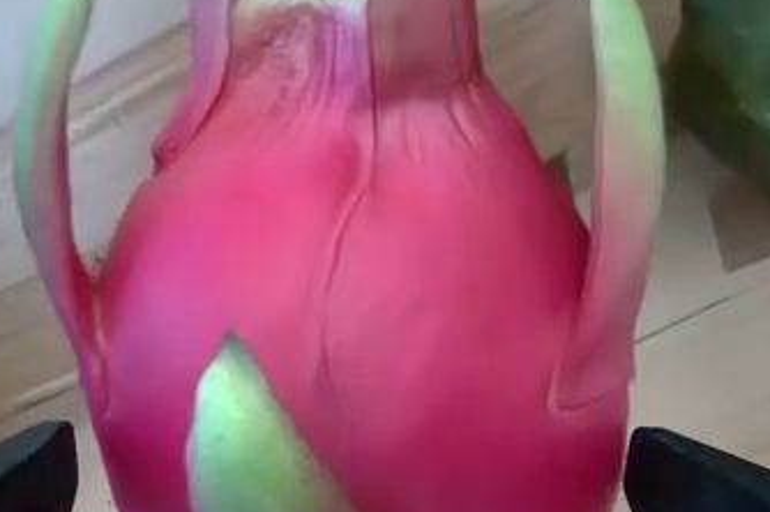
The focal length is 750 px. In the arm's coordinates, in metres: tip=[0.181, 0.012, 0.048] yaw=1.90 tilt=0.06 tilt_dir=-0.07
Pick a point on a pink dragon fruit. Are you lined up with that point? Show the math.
Pink dragon fruit: pixel (353, 349)
Going straight down, the gripper lands at: (369, 462)
Gap right in the picture: about -0.004 m
Gap up in the picture: about 0.023 m
Picture right, in the arm's axes = (cos(yaw), sin(yaw)) = (cos(1.90), sin(1.90)) = (-0.323, 0.946)
Picture up, in the arm's axes = (-sin(yaw), cos(yaw)) = (-0.946, -0.323)
Move = gap right * picture right + gap up * picture up = -0.004 * (-0.323, 0.946) + 0.023 * (-0.946, -0.323) = (-0.020, -0.011) m
Target = tip + move = (0.181, 0.012) + (-0.020, -0.011) = (0.161, 0.001) m
Length of the move = sqrt((-0.020)^2 + (-0.011)^2) = 0.023 m
Lined up (within 0.02 m)? 0.023 >= 0.02, so no
